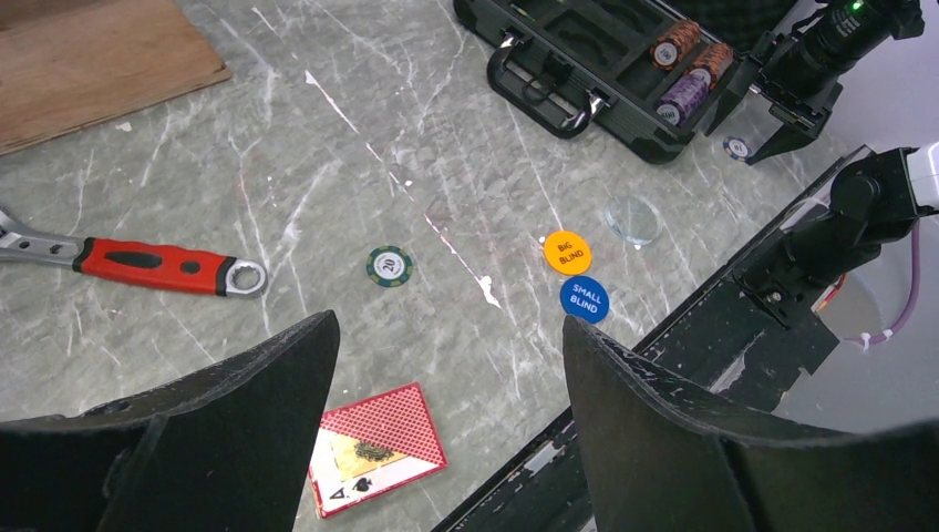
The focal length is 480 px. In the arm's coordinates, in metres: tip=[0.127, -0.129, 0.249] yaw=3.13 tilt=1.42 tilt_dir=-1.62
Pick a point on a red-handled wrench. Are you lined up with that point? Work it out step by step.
Red-handled wrench: at (135, 263)
Spot straight below the gripper: (382, 446)
Error right in the picture: about -0.198 m
Error up in the picture: about 0.122 m
Picture right, in the arm's axes = (cos(yaw), sin(yaw)) = (cos(3.13), sin(3.13)) = (-1.000, 0.012)
Picture up, in the arm's axes = (-sin(yaw), cos(yaw)) = (-0.012, -1.000)
Move = error right * picture right + error up * picture up = -0.198 * (-1.000, 0.012) + 0.122 * (-0.012, -1.000) = (0.197, -0.124) m
New position = tip + move = (0.127, -0.129) + (0.197, -0.124) = (0.324, -0.253) m
Distance to move = sqrt(0.197^2 + (-0.124)^2) = 0.233 m
Lined up (within 0.02 m)? 0.233 >= 0.02, so no
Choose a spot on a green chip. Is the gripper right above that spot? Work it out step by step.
Green chip: at (389, 266)
Spot straight below the gripper: (382, 446)
Error right in the picture: about -0.008 m
Error up in the picture: about 0.153 m
Picture right, in the arm's axes = (cos(yaw), sin(yaw)) = (cos(3.13), sin(3.13)) = (-1.000, 0.012)
Picture up, in the arm's axes = (-sin(yaw), cos(yaw)) = (-0.012, -1.000)
Move = error right * picture right + error up * picture up = -0.008 * (-1.000, 0.012) + 0.153 * (-0.012, -1.000) = (0.006, -0.153) m
New position = tip + move = (0.127, -0.129) + (0.006, -0.153) = (0.133, -0.282) m
Distance to move = sqrt(0.006^2 + (-0.153)^2) = 0.153 m
Lined up (within 0.02 m)? 0.153 >= 0.02, so no
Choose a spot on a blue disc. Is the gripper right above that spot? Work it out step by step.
Blue disc: at (585, 302)
Spot straight below the gripper: (382, 446)
Error right in the picture: about 0.176 m
Error up in the picture: about 0.140 m
Picture right, in the arm's axes = (cos(yaw), sin(yaw)) = (cos(3.13), sin(3.13)) = (-1.000, 0.012)
Picture up, in the arm's axes = (-sin(yaw), cos(yaw)) = (-0.012, -1.000)
Move = error right * picture right + error up * picture up = 0.176 * (-1.000, 0.012) + 0.140 * (-0.012, -1.000) = (-0.178, -0.138) m
New position = tip + move = (0.127, -0.129) + (-0.178, -0.138) = (-0.051, -0.267) m
Distance to move = sqrt((-0.178)^2 + (-0.138)^2) = 0.225 m
Lined up (within 0.02 m)? 0.225 >= 0.02, so no
